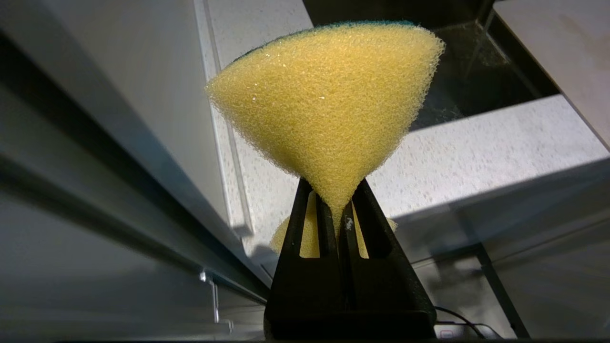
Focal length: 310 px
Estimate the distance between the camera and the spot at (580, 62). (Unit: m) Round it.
0.45

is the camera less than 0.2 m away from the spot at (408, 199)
No.

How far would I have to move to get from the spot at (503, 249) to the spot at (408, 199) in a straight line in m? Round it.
0.81

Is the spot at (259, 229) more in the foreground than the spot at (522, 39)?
Yes.

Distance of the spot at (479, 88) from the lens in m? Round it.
0.70

